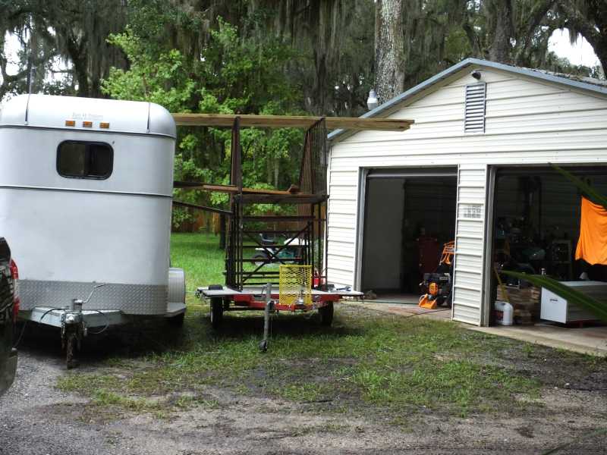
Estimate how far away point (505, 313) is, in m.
11.20
